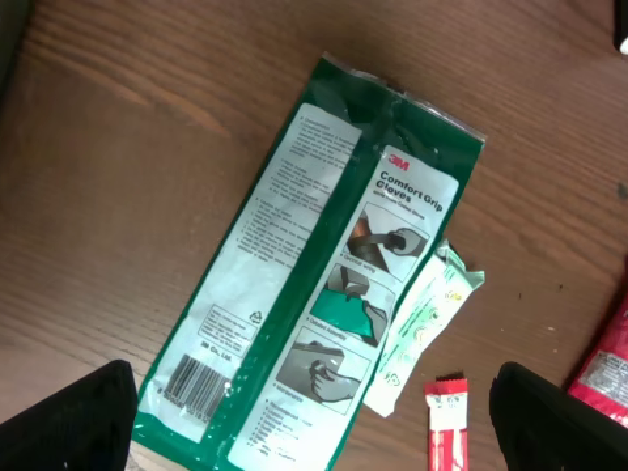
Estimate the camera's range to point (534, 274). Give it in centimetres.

34.6 cm

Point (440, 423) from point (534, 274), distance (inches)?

5.6 in

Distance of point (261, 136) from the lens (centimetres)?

31.5 cm

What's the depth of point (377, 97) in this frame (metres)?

0.318 m

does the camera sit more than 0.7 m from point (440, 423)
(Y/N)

N

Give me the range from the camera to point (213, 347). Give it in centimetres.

28.2 cm

